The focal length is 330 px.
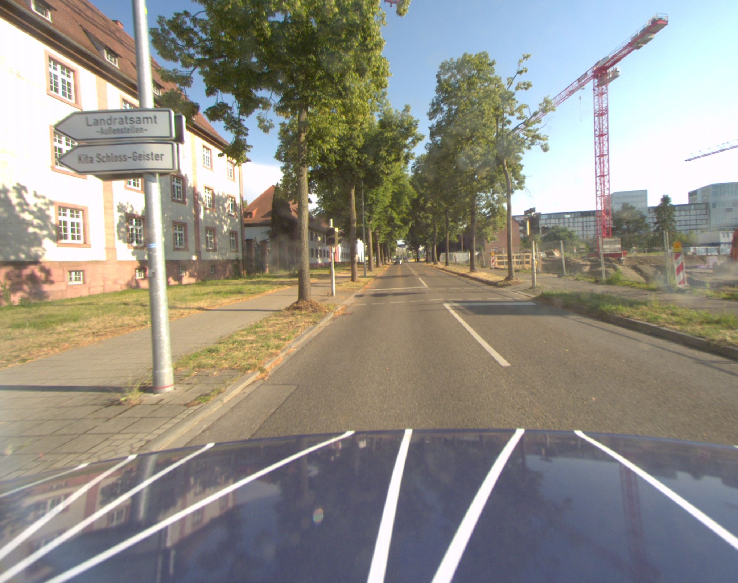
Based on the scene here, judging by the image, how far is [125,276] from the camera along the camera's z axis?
19856 mm

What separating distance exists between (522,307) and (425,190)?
2792 centimetres

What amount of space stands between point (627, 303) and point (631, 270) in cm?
3115

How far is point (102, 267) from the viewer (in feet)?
60.6

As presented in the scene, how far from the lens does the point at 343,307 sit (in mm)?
12398

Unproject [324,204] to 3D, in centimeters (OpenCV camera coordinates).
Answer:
(-380, -789, 2997)

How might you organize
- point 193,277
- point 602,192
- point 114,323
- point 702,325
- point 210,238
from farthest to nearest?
point 602,192 > point 210,238 > point 193,277 > point 114,323 > point 702,325

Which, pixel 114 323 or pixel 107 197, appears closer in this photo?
pixel 114 323

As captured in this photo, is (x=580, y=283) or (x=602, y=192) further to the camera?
(x=602, y=192)

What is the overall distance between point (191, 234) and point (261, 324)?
19861 millimetres

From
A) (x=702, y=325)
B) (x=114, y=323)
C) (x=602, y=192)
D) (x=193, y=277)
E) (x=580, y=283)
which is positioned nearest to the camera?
(x=702, y=325)

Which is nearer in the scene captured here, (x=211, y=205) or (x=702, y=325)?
(x=702, y=325)

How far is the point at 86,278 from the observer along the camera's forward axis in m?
17.6

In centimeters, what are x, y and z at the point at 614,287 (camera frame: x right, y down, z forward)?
(980, -14, 1198)

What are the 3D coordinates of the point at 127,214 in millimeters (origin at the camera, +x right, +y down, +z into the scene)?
(-13175, -4380, 19913)

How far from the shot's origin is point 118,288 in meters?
19.4

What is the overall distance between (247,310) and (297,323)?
329 cm

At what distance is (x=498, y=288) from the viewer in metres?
15.4

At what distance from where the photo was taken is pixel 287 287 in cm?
1933

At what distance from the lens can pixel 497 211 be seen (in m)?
23.6

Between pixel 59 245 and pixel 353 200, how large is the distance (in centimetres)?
1385

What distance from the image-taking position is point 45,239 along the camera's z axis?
623 inches

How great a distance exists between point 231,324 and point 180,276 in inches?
702
